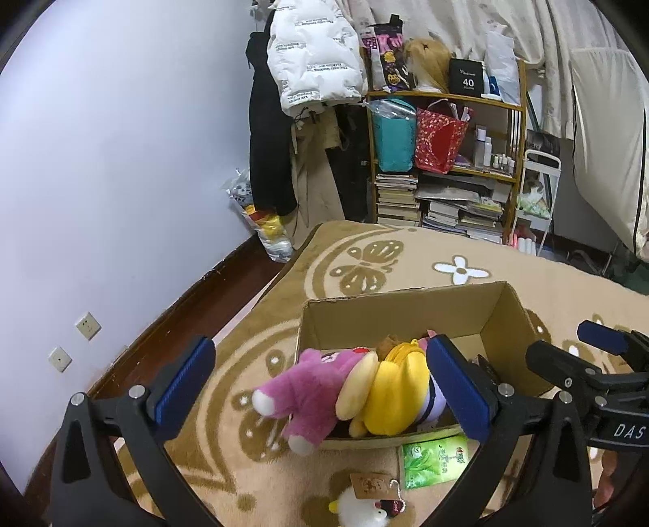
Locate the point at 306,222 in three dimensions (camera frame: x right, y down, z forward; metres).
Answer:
(-0.070, -0.202, 1.188)

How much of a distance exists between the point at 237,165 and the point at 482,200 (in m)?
1.175

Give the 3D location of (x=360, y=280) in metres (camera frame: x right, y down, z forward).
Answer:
(0.072, 0.029, 0.453)

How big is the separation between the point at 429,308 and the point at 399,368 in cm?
13.1

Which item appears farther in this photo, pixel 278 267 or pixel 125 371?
pixel 278 267

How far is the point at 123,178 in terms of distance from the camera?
65.6 cm

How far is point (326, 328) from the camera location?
0.290 metres

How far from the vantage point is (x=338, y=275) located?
476 millimetres

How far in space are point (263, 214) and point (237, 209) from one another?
17.4 cm

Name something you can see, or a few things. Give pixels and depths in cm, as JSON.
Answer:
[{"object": "yellow plush", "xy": [400, 385], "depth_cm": 14.6}, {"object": "pink plush", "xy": [312, 389], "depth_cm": 15.8}, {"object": "cardboard box", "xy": [406, 312], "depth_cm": 26.8}]

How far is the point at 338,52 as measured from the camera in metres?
0.607

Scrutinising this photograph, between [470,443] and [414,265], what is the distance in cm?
33.2

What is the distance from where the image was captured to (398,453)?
0.667 feet

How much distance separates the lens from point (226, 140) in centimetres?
99.4

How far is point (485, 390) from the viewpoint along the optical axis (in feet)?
0.201

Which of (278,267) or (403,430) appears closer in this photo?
(403,430)

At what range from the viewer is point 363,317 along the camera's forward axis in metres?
0.275

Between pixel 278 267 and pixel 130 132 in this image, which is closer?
pixel 130 132
